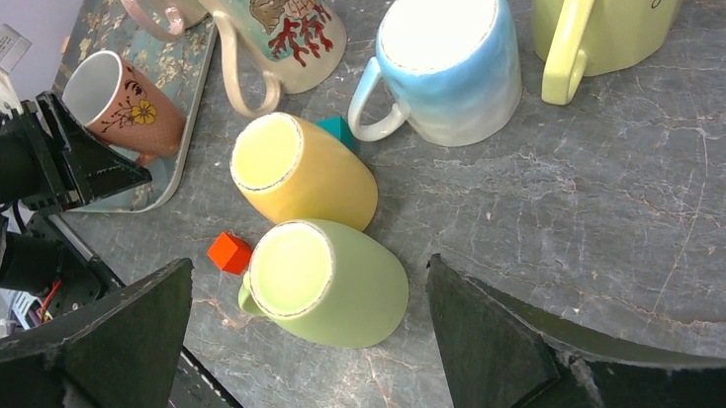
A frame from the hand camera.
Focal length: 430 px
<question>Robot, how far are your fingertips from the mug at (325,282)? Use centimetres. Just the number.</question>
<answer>8.2</answer>
